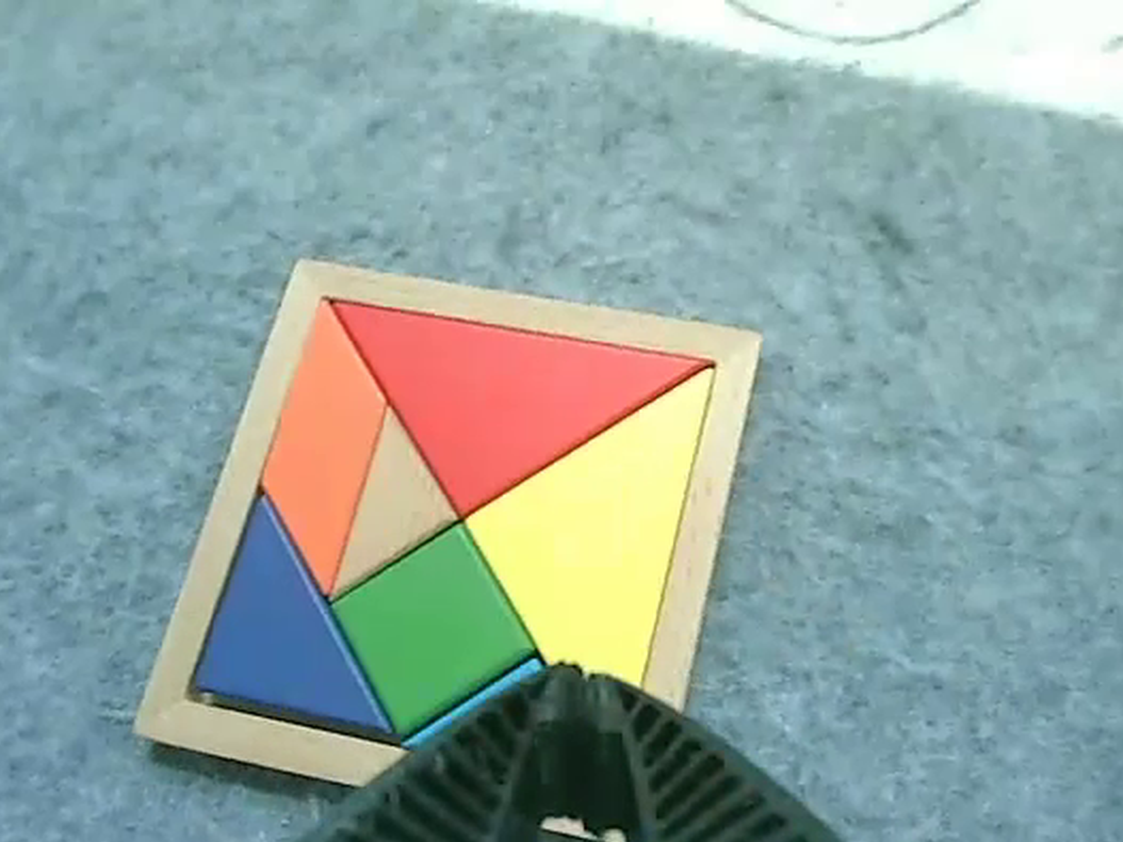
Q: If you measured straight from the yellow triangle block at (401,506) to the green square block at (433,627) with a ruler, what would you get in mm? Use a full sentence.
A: As the crow flies, the yellow triangle block at (401,506) to the green square block at (433,627) is 30 mm.
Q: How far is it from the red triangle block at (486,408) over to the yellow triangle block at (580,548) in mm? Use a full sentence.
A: Taking depth into account, the red triangle block at (486,408) and the yellow triangle block at (580,548) are 42 mm apart.
